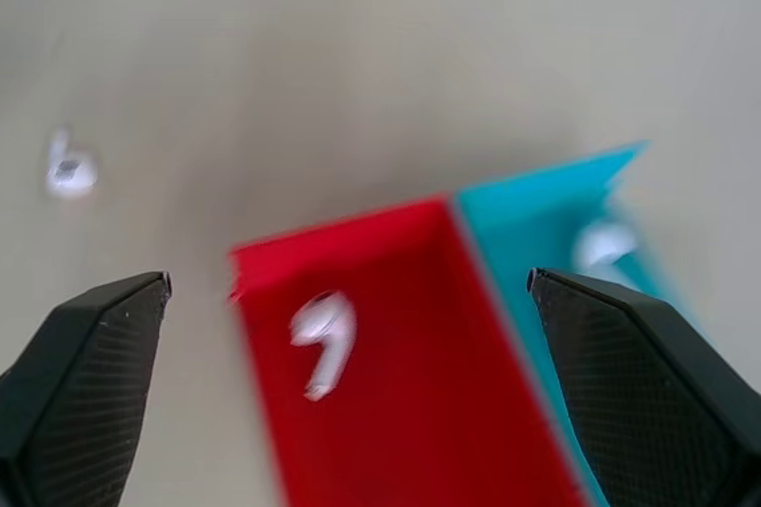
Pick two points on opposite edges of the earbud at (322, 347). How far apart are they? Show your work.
Physical size ≈ 3.8 cm
Edges: (322, 296), (322, 396)
Size in the image = 396 - 296 = 100 px
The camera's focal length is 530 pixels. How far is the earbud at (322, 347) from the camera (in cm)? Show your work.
Depth = focal length * physical size / size in the image = 530 * 3.8 / 100 = 20.1 cm
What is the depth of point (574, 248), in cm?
23.6
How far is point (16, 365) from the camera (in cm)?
6.4
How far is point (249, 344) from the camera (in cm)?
21.1
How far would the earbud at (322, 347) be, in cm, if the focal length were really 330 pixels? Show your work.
Depth = focal length * physical size / size in the image = 330 * 3.8 / 100 = 12.5 cm
